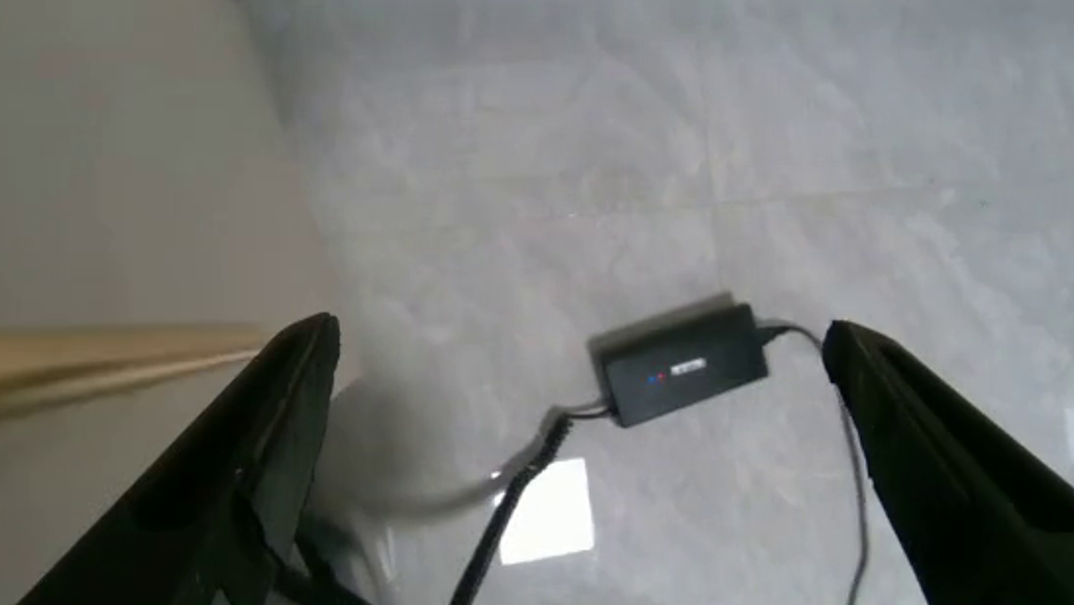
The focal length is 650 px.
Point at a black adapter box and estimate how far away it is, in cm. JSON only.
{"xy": [688, 362], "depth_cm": 78.3}
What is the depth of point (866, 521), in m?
0.90
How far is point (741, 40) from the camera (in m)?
0.83
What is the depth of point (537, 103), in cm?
78.9
